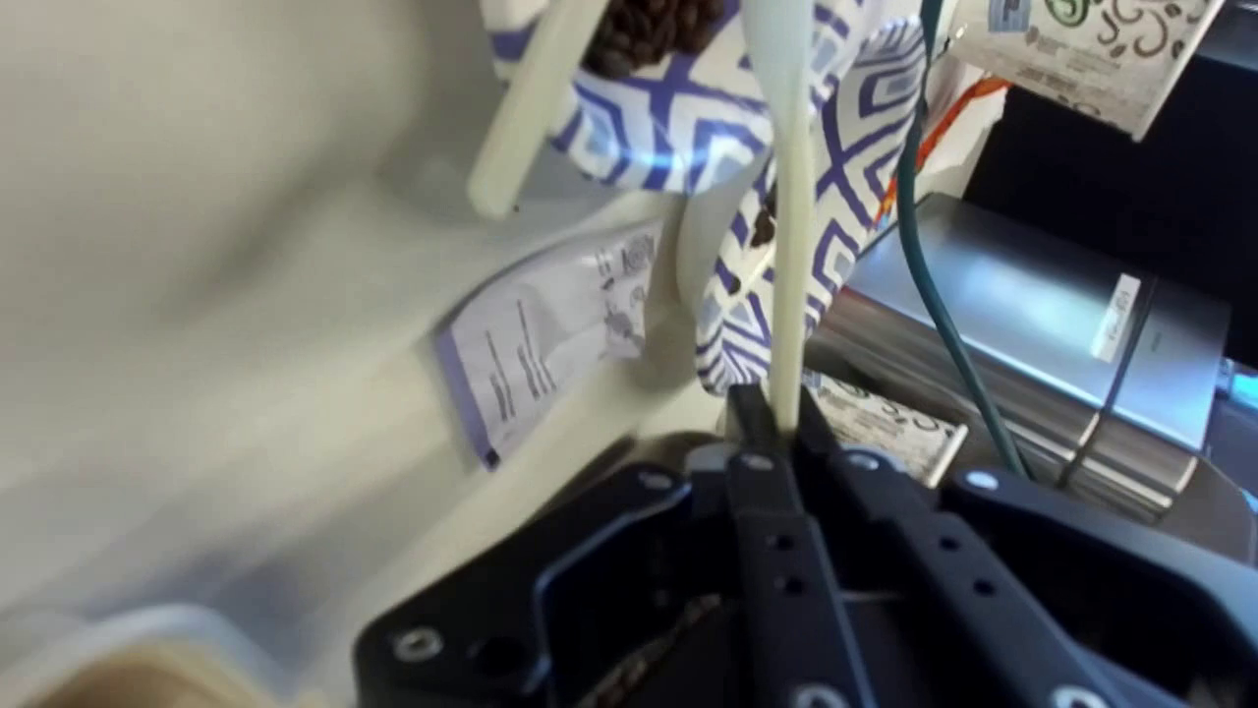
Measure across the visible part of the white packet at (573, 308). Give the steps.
Real size ~ 7.6 cm
Opposite edges: (453, 403), (658, 242)
Apparent size = sqrt((658 - 453)**2 + (403 - 242)**2) = 261 px
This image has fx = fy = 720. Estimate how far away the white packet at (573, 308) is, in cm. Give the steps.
Distance from the camera = focal length * real size / apparent size = 720 * 7.6 / 261 = 21.0 cm
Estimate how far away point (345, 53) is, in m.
0.126
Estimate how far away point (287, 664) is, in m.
0.197
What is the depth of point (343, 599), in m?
0.204
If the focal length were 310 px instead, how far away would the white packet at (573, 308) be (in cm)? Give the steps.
Distance from the camera = focal length * real size / apparent size = 310 * 7.6 / 261 = 9.0 cm
